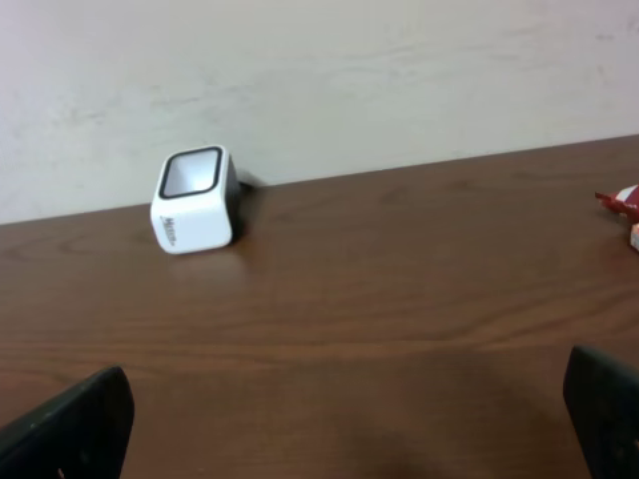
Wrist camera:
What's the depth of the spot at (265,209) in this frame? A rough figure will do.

23 in

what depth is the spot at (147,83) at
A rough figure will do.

22 in

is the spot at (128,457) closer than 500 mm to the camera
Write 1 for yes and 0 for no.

1

